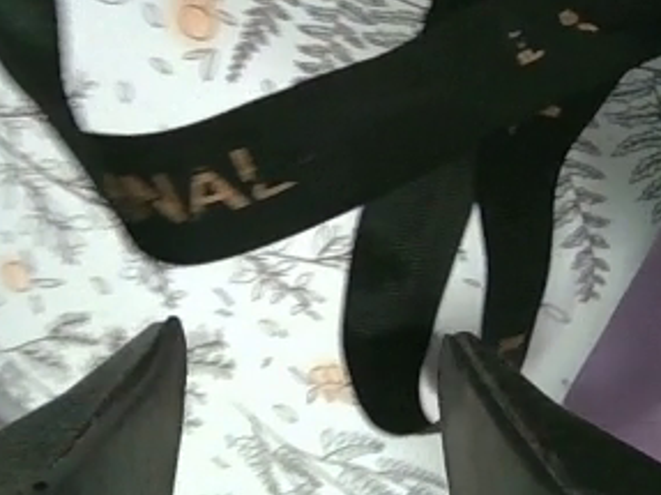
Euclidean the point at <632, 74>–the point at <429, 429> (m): 0.095
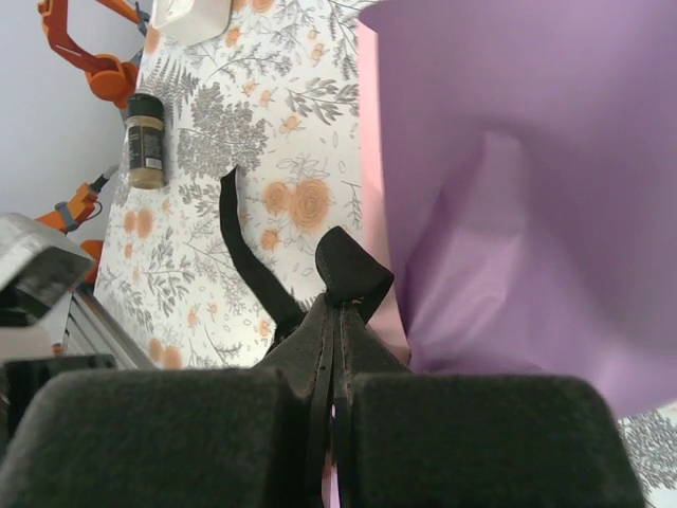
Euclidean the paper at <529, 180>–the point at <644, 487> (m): 0.165
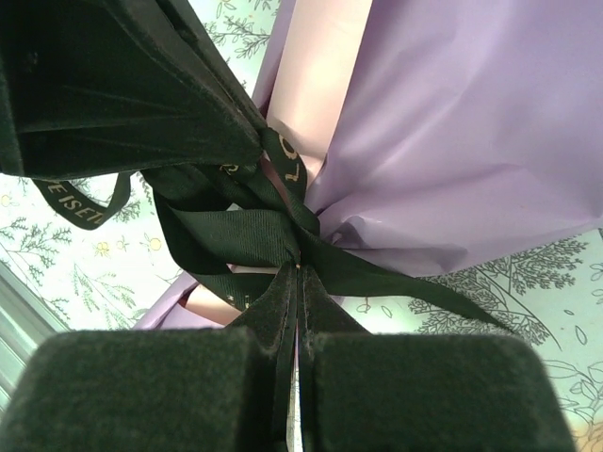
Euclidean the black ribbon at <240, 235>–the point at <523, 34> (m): 0.135
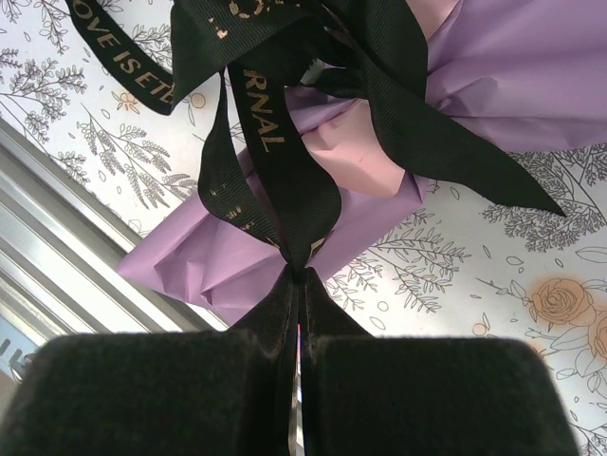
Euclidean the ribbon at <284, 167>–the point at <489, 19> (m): 0.100
